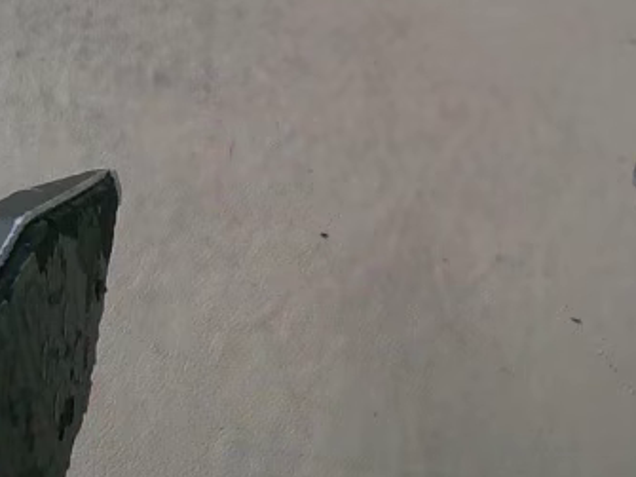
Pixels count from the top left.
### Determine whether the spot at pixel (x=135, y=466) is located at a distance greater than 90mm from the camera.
Yes.

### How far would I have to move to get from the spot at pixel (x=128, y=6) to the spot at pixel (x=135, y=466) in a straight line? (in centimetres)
Roughly 9.6cm in a straight line.

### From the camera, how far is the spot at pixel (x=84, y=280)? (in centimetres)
Roughly 9.0cm from the viewpoint.

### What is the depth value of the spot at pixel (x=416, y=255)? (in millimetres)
Approximately 148mm.

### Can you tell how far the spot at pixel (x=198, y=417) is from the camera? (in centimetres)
Roughly 12.4cm from the viewpoint.

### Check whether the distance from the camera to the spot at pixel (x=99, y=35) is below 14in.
Yes.

